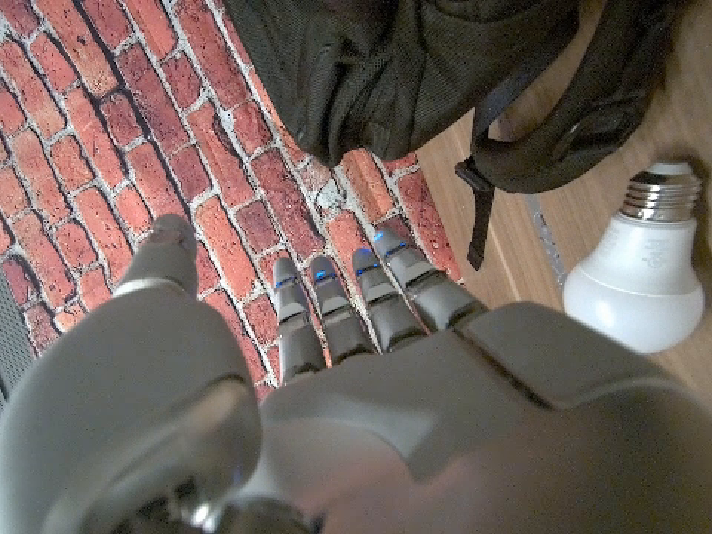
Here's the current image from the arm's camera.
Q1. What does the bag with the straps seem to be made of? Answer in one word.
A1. Fabric

Q2. camera to the spot at x=556, y=77 distance pls
Use a full sentence.
A2. The camera is separated from the spot at x=556, y=77 by 9.7 in.

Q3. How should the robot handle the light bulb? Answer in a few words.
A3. Grip it gently and don't squeeze.

Q4. What is the distance between the camera and the bulb @ x=643, y=266? Use a full sentence.
A4. The estimated depth of the bulb @ x=643, y=266 from the camera is 7.7 in.

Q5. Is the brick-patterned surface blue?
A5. No, the brick pattern is red with pale lines between the bricks.

